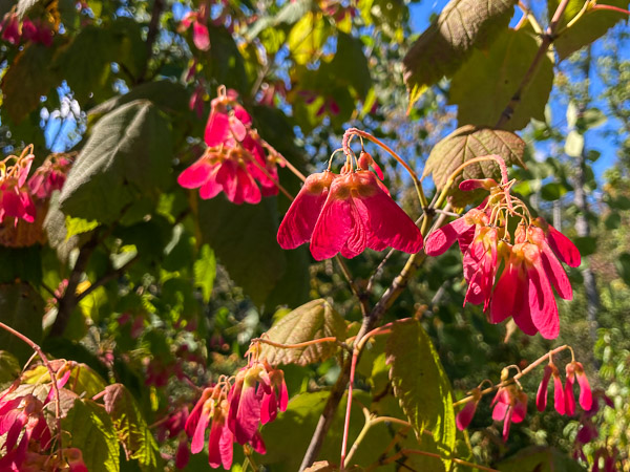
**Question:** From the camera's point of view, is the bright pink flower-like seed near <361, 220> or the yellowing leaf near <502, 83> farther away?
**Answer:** The yellowing leaf.

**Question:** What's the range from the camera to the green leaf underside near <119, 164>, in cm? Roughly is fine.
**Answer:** Approx. 41 cm.

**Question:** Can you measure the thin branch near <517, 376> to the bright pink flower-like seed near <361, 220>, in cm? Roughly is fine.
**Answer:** Approx. 10 cm.

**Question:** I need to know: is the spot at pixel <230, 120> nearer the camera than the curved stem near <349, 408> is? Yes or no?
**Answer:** No.

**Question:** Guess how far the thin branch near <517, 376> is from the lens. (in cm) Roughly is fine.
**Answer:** Approx. 33 cm.

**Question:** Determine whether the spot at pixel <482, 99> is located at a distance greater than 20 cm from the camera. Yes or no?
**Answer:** Yes.

